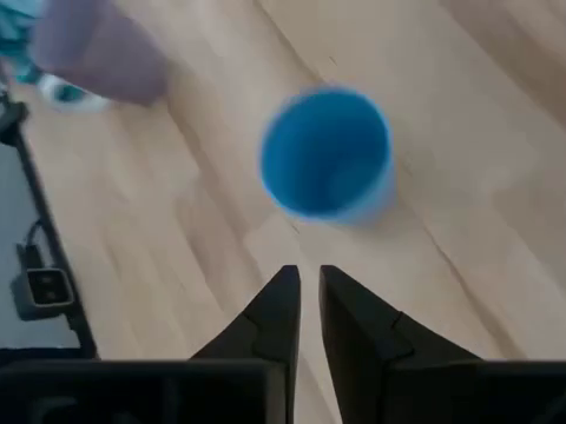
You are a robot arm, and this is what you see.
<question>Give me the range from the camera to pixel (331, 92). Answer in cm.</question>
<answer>22.5 cm.</answer>
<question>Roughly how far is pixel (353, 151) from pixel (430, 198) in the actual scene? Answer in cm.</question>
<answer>6.9 cm.</answer>
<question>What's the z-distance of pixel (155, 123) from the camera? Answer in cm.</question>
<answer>40.6 cm.</answer>
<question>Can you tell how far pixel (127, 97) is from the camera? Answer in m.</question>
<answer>0.382 m.</answer>
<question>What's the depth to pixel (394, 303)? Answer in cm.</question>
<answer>28.9 cm.</answer>
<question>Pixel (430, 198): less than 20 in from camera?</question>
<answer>Yes.</answer>
